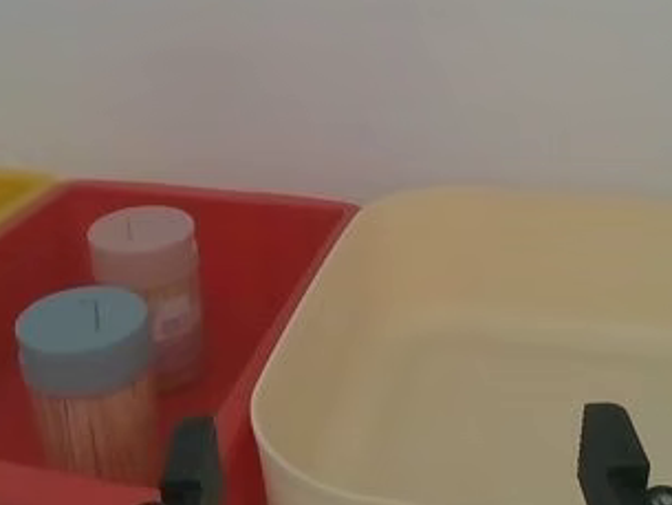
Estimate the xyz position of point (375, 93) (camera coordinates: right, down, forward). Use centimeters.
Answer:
(2.4, -9.6, 52.0)

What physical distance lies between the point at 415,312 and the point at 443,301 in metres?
0.018

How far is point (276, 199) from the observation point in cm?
49.0

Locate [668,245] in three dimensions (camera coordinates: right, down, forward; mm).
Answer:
(172, -3, 442)

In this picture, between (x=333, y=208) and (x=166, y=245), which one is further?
(x=333, y=208)

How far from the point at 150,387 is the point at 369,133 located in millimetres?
242

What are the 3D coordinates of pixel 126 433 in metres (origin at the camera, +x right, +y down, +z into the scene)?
(-0.082, 0.071, 0.343)

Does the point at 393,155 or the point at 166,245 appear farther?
the point at 393,155

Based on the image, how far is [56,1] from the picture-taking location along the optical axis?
55.8 centimetres

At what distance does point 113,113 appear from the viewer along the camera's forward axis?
585 millimetres

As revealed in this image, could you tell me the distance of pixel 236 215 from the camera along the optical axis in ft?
1.599

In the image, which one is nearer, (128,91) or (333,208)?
(333,208)

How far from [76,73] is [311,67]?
16.6 cm

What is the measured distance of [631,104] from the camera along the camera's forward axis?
1.546ft

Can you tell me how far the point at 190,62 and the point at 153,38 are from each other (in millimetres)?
28

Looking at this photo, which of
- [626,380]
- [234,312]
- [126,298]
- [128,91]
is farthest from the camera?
[128,91]

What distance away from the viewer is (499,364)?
1.461 ft

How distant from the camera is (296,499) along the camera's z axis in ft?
0.877

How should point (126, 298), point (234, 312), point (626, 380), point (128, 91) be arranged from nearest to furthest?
point (126, 298) < point (626, 380) < point (234, 312) < point (128, 91)

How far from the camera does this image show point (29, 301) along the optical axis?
469 mm

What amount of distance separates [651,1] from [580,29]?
0.039m

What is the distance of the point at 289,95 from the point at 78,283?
0.170m

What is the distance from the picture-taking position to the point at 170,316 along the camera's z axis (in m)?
0.414
